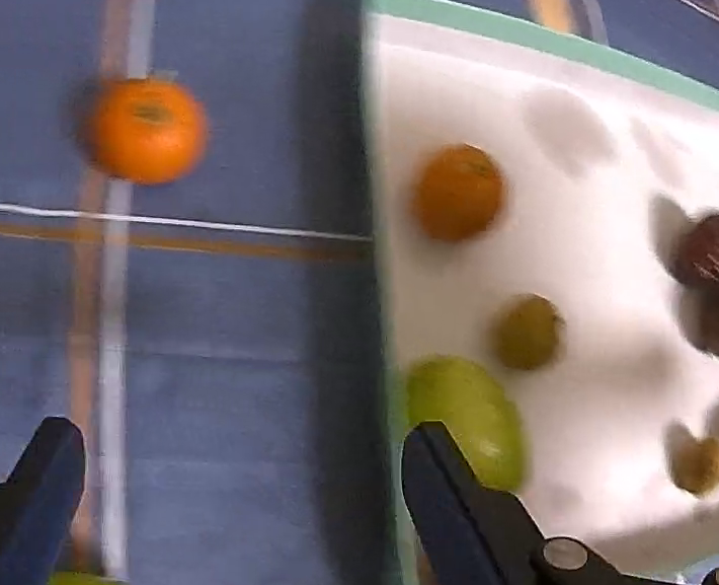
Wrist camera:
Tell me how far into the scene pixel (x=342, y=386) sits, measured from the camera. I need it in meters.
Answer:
0.202 metres
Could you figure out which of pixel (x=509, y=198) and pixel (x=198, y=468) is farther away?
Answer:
pixel (x=509, y=198)
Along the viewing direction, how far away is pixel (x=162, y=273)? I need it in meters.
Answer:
0.191 metres
